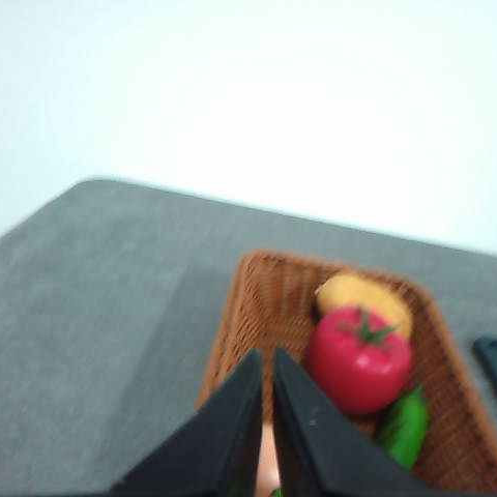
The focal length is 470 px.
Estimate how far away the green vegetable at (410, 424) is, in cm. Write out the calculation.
Real span ≈ 3.2 cm
Edges: (386, 412), (426, 433)
Span in pixels = √((426 − 386)² + (433 − 412)²) = 45 px
Depth = focal length × real span / span in pixels = 470 × 3.2 / 45 = 33.4 cm
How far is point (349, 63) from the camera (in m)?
0.675
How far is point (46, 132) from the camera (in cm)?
74.0
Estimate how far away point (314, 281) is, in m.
0.495
